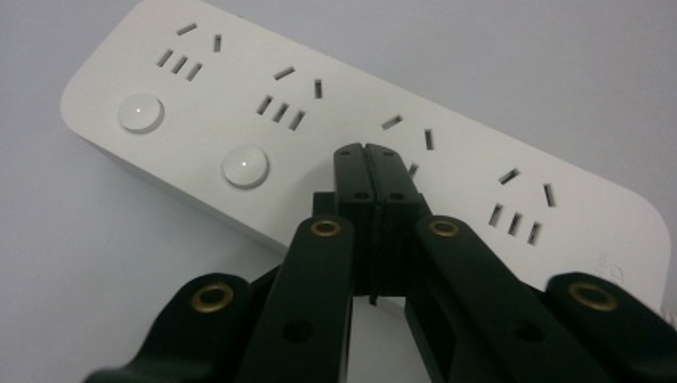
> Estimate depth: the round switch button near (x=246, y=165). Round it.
Around 0.11m
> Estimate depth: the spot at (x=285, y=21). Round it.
Around 0.17m
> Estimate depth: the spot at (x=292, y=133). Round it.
Around 0.12m
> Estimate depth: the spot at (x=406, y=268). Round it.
Around 0.08m
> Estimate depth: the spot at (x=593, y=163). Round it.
Around 0.15m
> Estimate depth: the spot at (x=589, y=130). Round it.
Around 0.15m
